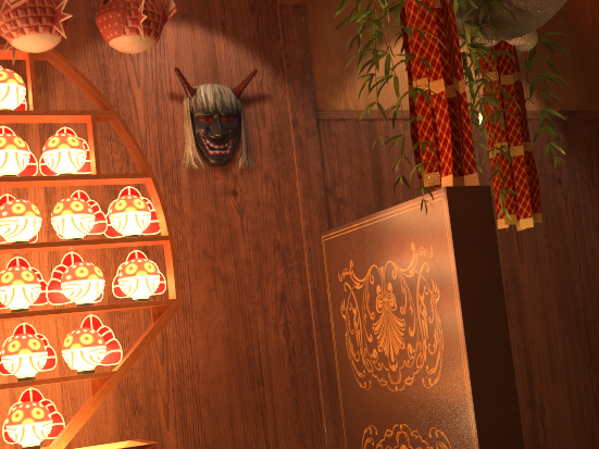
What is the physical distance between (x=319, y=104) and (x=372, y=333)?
1.61 m

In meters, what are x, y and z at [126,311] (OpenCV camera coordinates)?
(-0.68, 0.35, 3.91)

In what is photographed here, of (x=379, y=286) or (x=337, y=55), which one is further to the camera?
(x=337, y=55)

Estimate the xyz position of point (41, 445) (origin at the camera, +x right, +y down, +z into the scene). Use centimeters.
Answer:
(-96, 83, 372)

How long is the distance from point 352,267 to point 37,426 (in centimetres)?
111

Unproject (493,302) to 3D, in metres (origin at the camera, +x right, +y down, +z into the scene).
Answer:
(0.53, 0.21, 2.60)

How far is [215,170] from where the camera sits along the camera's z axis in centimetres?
413

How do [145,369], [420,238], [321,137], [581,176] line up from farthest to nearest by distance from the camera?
[581,176], [321,137], [145,369], [420,238]

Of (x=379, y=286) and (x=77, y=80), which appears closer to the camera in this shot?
(x=379, y=286)

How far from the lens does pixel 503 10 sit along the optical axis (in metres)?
2.63

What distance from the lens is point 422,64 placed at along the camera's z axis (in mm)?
2810

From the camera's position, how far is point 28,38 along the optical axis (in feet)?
10.1

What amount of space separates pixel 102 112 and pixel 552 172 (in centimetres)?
237

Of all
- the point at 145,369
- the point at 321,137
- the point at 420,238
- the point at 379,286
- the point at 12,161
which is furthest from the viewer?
the point at 321,137

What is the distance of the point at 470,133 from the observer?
2800mm

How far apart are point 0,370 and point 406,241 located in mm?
1425

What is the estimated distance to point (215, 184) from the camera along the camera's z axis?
13.5ft

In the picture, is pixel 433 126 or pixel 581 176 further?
pixel 581 176

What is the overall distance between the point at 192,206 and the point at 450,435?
1.81 m

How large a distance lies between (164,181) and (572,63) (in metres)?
2.23

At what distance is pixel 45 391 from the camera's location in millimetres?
3755

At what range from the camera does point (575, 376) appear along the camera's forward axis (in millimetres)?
4587

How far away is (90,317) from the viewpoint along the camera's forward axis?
3350mm
